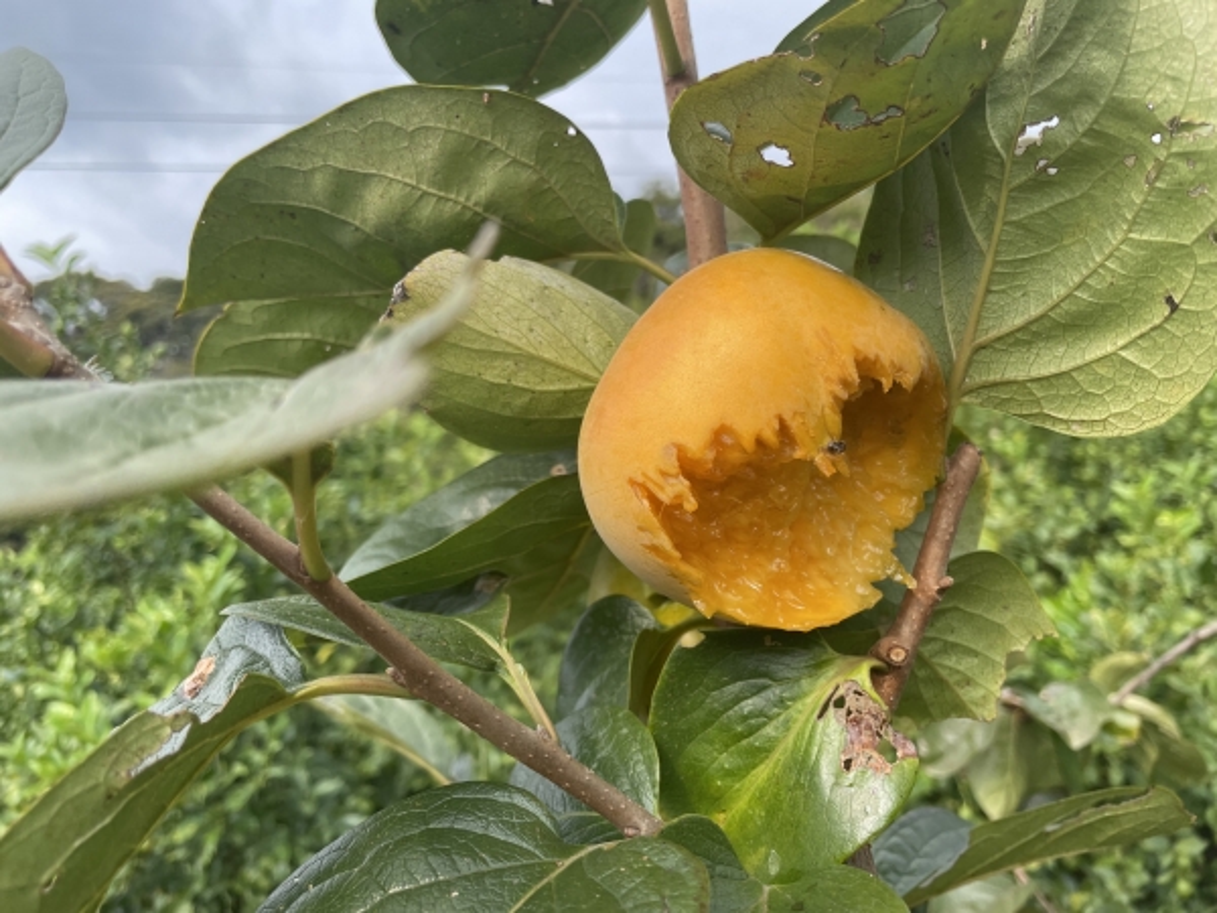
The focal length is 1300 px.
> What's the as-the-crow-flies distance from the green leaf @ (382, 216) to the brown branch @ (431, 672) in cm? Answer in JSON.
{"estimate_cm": 10.6}
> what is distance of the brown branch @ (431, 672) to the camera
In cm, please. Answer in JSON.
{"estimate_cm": 24.6}
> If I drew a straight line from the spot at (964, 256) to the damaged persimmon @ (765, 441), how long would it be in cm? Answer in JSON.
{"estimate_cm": 6.7}
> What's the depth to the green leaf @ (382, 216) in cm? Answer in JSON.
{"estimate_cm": 29.0}
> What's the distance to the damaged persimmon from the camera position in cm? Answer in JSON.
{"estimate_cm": 25.4}
